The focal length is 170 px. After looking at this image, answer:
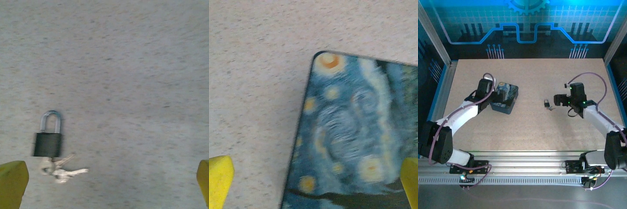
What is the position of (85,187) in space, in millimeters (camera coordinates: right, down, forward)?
(-22, 95, 193)

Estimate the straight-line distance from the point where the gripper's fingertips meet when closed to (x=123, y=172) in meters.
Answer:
0.111

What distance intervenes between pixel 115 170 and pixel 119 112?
0.071m

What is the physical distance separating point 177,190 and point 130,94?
12.4cm

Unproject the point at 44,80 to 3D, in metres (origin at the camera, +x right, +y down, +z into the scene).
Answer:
(-0.085, -0.034, 0.244)

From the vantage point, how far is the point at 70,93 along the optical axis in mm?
233

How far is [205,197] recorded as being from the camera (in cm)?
8.5

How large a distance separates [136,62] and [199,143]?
0.426 ft

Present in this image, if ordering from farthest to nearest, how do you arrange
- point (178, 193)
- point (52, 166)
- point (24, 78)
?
point (24, 78) → point (52, 166) → point (178, 193)

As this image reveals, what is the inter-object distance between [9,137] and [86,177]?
11.4 centimetres

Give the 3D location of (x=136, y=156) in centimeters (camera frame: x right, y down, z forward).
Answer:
(3.8, 6.0, 19.7)

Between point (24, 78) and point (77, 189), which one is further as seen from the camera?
point (24, 78)

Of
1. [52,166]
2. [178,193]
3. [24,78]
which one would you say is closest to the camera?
[178,193]

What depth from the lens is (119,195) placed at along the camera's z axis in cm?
18.6

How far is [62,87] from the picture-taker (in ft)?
0.779

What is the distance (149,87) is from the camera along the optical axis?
0.222 meters

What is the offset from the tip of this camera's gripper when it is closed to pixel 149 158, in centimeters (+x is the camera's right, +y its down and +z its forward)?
(4.8, 2.7, 10.2)

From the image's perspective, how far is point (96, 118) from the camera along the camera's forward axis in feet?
0.714

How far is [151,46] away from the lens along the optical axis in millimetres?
242

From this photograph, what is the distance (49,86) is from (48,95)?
0.047 ft

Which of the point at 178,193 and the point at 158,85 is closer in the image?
the point at 178,193

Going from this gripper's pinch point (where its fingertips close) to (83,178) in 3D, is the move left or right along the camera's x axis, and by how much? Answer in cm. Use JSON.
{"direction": "left", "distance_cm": 2.9}

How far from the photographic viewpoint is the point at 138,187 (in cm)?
18.6

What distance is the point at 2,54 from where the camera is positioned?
0.268m

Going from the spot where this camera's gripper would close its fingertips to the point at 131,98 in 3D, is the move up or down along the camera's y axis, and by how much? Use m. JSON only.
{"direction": "up", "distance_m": 0.043}

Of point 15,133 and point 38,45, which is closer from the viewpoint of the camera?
point 15,133

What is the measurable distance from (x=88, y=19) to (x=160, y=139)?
0.695ft
